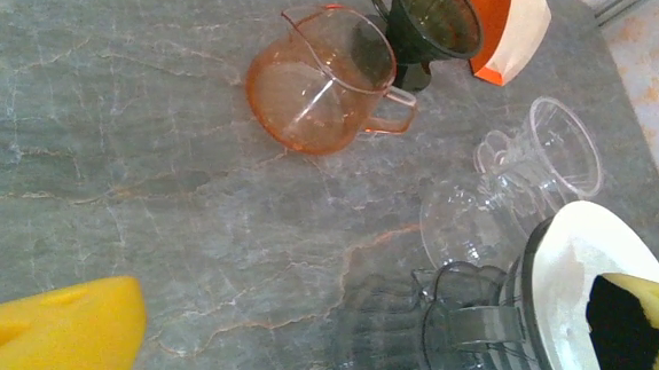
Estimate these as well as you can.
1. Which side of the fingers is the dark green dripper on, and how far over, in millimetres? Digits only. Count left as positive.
-63
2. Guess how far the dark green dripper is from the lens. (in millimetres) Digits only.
456
